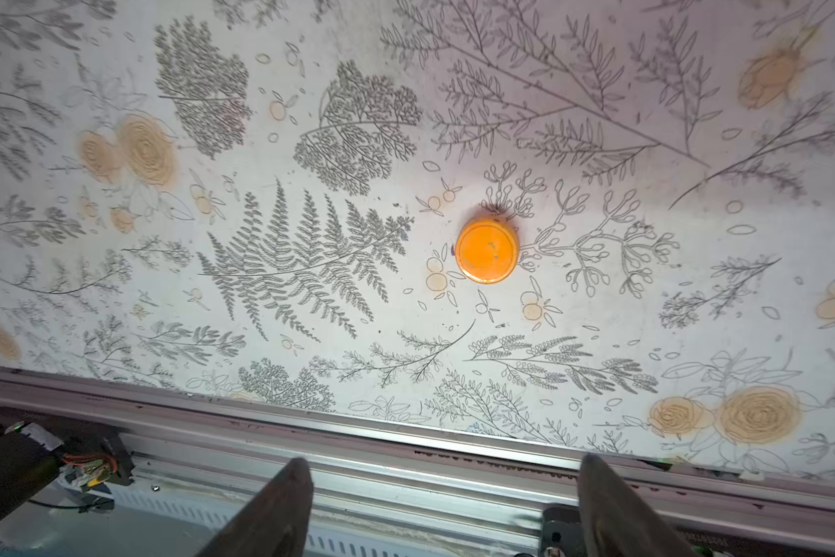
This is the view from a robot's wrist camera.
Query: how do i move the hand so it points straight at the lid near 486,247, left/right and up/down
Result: right: 2.3 cm, then up: 2.3 cm
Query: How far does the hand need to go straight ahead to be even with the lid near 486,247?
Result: about 11.7 cm
